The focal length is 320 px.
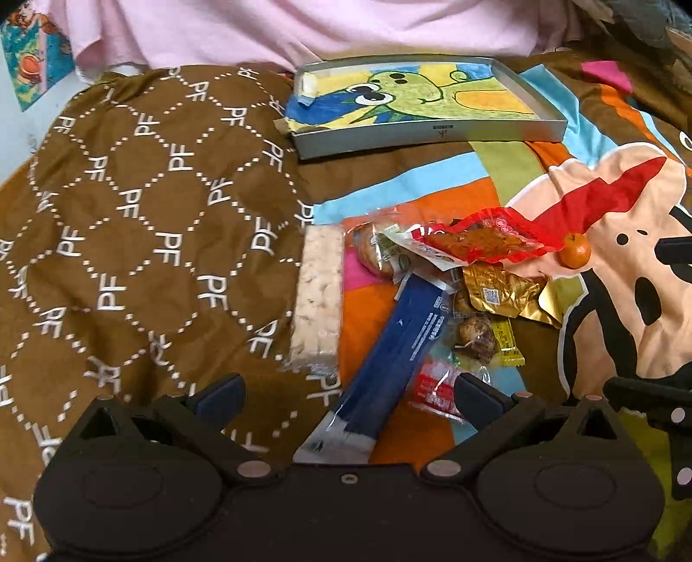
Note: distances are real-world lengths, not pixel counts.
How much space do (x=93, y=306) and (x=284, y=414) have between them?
0.193 m

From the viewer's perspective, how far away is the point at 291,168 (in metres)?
0.331

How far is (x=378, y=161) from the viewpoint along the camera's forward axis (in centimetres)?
35.7

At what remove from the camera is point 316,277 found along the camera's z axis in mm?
254

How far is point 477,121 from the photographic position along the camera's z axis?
30.8cm

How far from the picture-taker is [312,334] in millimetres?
228

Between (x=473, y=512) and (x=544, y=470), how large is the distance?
0.019m

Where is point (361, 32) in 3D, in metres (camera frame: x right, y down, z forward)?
(0.018, -0.424, 0.386)

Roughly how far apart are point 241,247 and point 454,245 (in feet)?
0.602

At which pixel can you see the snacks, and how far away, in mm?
(433, 294), 252 mm

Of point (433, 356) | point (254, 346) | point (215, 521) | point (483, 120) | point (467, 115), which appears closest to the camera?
point (215, 521)

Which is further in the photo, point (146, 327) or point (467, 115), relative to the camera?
point (467, 115)

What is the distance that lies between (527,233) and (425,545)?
0.308 m

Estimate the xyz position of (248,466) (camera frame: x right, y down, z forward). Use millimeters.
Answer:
(-22, 36, 60)

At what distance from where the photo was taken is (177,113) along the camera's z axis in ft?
0.949

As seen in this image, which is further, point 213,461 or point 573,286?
point 573,286

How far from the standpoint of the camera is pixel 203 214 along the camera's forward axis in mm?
284

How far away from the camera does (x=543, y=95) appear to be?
1.110 ft
